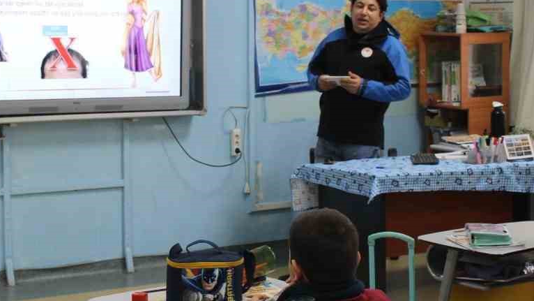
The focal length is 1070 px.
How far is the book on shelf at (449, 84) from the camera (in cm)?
794.1
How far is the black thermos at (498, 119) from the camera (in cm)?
641.4
